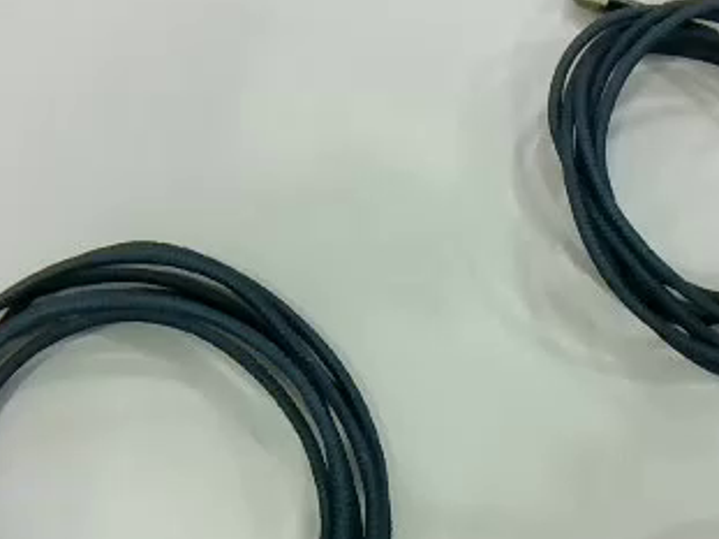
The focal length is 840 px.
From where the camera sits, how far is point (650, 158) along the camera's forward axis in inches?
10.95

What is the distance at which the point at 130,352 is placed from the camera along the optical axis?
247mm

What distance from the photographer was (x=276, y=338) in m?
0.244

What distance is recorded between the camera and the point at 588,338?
261 mm

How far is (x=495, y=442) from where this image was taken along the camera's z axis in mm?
251

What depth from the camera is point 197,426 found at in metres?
0.243

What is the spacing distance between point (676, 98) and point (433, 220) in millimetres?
104

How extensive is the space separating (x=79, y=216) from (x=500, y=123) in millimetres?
140

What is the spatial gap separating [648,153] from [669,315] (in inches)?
2.34

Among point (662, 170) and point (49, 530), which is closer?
point (49, 530)

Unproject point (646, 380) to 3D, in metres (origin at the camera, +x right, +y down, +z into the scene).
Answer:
(0.093, 0.035, 0.260)

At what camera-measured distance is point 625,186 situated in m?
0.275

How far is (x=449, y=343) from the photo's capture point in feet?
0.841

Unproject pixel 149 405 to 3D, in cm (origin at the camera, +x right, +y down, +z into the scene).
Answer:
(-6.4, 4.0, 24.4)

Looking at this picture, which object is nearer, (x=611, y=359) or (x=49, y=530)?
(x=49, y=530)

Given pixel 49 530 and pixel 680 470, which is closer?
pixel 49 530

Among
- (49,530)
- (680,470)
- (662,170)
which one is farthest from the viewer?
(662,170)

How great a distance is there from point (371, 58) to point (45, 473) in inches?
6.64

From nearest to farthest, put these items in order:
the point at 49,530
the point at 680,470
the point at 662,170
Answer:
the point at 49,530
the point at 680,470
the point at 662,170

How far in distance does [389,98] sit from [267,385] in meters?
0.103

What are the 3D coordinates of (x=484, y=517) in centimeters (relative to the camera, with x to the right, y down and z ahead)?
(3.8, 7.5, 24.5)

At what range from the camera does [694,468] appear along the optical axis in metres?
0.255

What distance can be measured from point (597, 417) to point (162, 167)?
16.0cm
